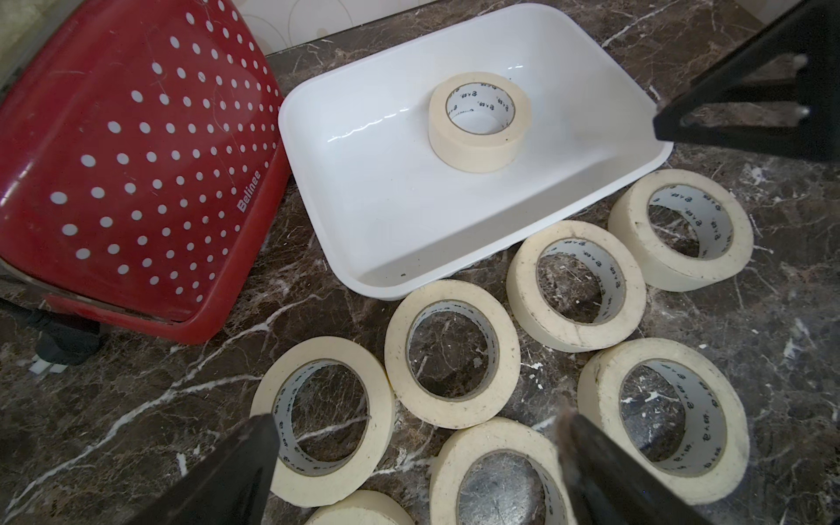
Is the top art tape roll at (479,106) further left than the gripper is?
No
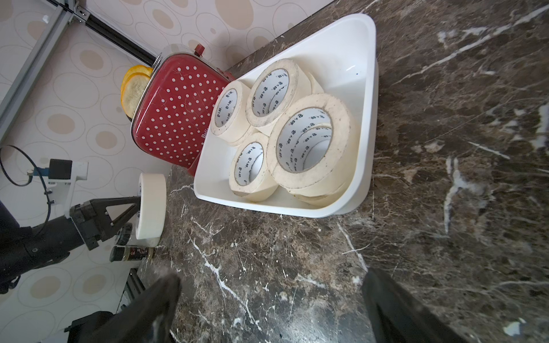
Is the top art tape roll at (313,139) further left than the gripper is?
No
